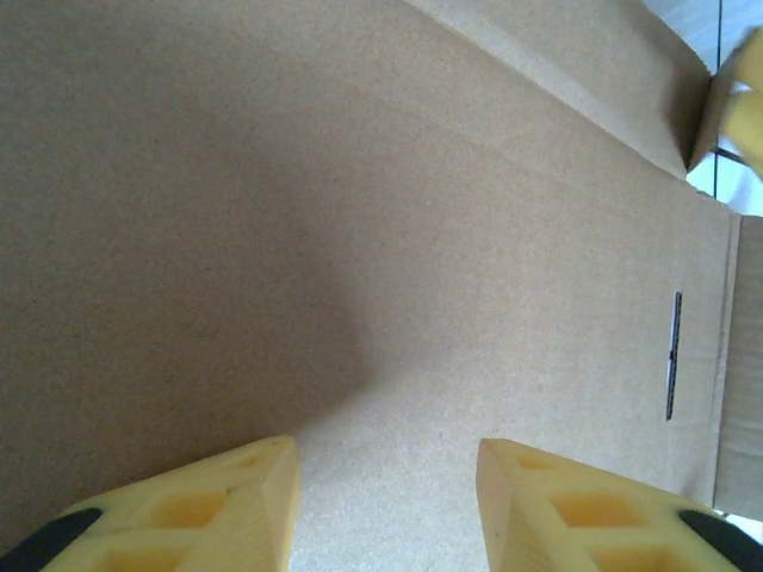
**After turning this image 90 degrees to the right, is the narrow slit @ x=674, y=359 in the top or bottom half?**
bottom

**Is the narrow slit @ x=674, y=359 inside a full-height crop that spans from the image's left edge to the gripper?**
no

